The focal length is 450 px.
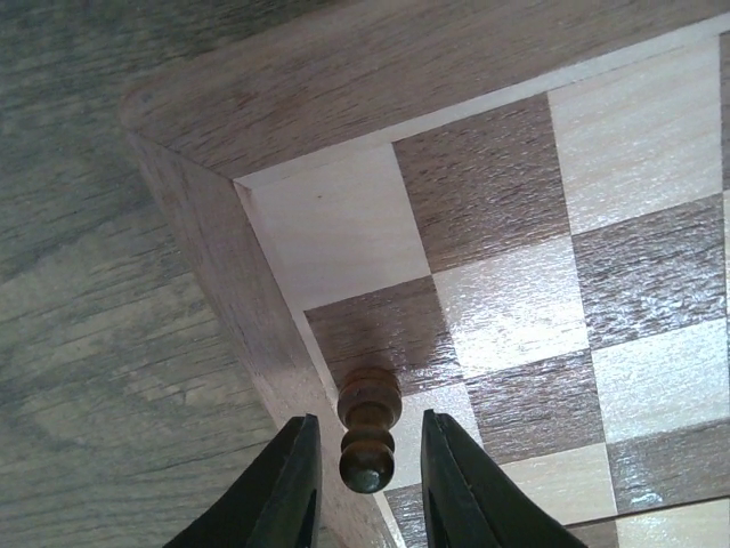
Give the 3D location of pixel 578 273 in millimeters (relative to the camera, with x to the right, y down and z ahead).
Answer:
(46, -1, 98)

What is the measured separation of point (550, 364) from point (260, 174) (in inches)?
3.15

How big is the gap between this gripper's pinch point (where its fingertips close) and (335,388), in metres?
0.021

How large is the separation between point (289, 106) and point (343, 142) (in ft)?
0.041

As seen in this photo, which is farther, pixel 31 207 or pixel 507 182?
pixel 31 207

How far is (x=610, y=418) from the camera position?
11.3cm

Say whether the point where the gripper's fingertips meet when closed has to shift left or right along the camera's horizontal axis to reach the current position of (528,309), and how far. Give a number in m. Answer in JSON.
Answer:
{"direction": "right", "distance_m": 0.036}

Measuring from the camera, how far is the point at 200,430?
0.500ft

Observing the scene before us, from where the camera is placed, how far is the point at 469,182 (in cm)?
9.1

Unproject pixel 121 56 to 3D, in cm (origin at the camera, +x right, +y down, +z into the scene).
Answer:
(-6.0, -5.3, 10.6)

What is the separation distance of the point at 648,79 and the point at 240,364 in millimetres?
127

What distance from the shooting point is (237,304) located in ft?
0.340

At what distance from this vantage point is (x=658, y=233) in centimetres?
9.4

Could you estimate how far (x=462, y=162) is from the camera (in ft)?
0.293

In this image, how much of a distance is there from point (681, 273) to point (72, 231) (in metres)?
0.155

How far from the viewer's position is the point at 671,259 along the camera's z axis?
9.6cm

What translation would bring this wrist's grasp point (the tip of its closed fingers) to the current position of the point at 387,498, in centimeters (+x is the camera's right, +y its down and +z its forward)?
(0.4, 2.8, 3.2)

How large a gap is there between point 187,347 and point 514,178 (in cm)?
10.7

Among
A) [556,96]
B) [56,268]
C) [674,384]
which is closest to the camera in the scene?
[556,96]

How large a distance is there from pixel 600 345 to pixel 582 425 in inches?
0.95

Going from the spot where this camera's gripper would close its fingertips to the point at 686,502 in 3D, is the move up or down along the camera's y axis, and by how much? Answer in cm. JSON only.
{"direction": "down", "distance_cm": 2.8}

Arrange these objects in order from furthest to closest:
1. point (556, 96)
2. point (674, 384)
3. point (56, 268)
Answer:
point (56, 268) > point (674, 384) > point (556, 96)

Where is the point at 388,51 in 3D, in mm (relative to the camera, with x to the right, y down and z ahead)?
(3, -42, 82)

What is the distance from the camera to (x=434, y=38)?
8.1 cm

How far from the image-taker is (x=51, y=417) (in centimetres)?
15.2

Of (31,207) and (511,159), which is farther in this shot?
(31,207)
